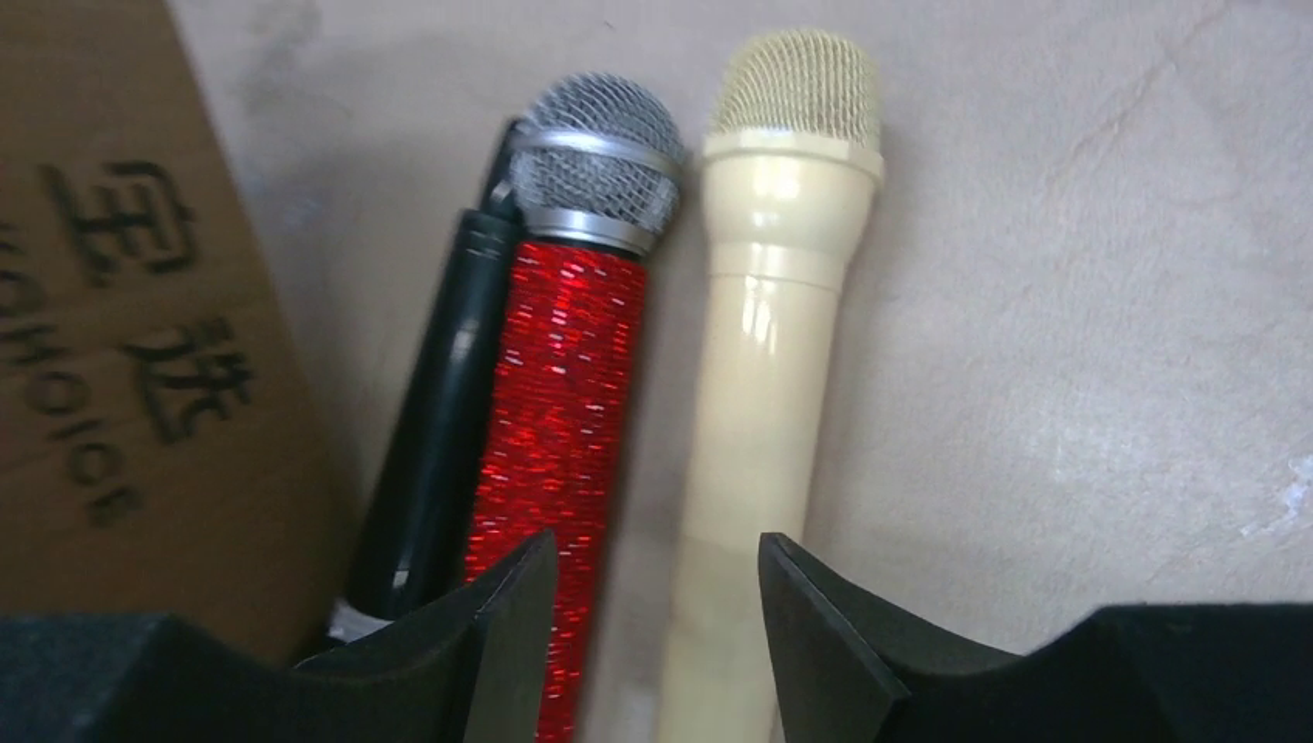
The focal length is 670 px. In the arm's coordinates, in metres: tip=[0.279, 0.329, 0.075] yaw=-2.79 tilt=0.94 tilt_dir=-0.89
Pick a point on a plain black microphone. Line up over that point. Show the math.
Plain black microphone: pixel (440, 420)
Going straight down, the gripper lands at: (701, 535)
Error right in the image ≈ -0.084 m
Error up in the image ≈ 0.033 m
Image right, in the arm's axes = (cos(yaw), sin(yaw)) = (cos(-2.79), sin(-2.79)) = (-0.939, -0.344)
Image up, in the arm's axes = (-sin(yaw), cos(yaw)) = (0.344, -0.939)
Move = error right · image right + error up · image up = -0.084 · (-0.939, -0.344) + 0.033 · (0.344, -0.939) = (0.090, -0.002) m
Goal = tip + move = (0.279, 0.329) + (0.090, -0.002) = (0.369, 0.327) m
Distance to move = √(0.090² + (-0.002)²) = 0.090 m
Lined up before the move (within 0.02 m)? 0.090 ≥ 0.02, so no
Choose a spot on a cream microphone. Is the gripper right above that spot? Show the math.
Cream microphone: pixel (765, 356)
Going straight down, the gripper lands at: (701, 535)
Error right in the image ≈ 0.018 m
Error up in the image ≈ 0.044 m
Image right, in the arm's axes = (cos(yaw), sin(yaw)) = (cos(-2.79), sin(-2.79)) = (-0.939, -0.344)
Image up, in the arm's axes = (-sin(yaw), cos(yaw)) = (0.344, -0.939)
Move = error right · image right + error up · image up = 0.018 · (-0.939, -0.344) + 0.044 · (0.344, -0.939) = (-0.002, -0.048) m
Goal = tip + move = (0.279, 0.329) + (-0.002, -0.048) = (0.277, 0.281) m
Distance to move = √((-0.002)² + (-0.048)²) = 0.048 m
Lined up (within 0.02 m)? 0.048 ≥ 0.02, so no
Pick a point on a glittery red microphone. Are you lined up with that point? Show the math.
Glittery red microphone: pixel (559, 403)
Going straight down, the gripper lands at: (701, 535)
Error right in the image ≈ -0.038 m
Error up in the image ≈ 0.035 m
Image right, in the arm's axes = (cos(yaw), sin(yaw)) = (cos(-2.79), sin(-2.79)) = (-0.939, -0.344)
Image up, in the arm's axes = (-sin(yaw), cos(yaw)) = (0.344, -0.939)
Move = error right · image right + error up · image up = -0.038 · (-0.939, -0.344) + 0.035 · (0.344, -0.939) = (0.048, -0.020) m
Goal = tip + move = (0.279, 0.329) + (0.048, -0.020) = (0.327, 0.309) m
Distance to move = √(0.048² + (-0.020)²) = 0.052 m
Lined up (within 0.02 m)? 0.052 ≥ 0.02, so no
